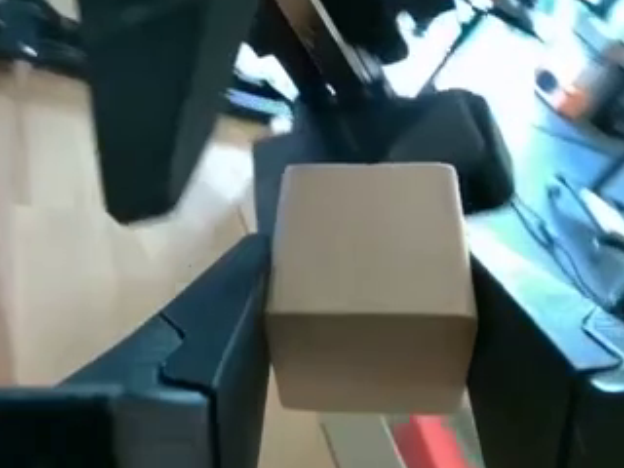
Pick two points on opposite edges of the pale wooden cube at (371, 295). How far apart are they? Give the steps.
Physical size ≈ 3.9 cm
Edges: (371, 166), (371, 410)
Size in the image = 410 - 166 = 244 px
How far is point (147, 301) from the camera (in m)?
0.427
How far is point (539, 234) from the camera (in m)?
3.285
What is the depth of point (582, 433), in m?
0.061
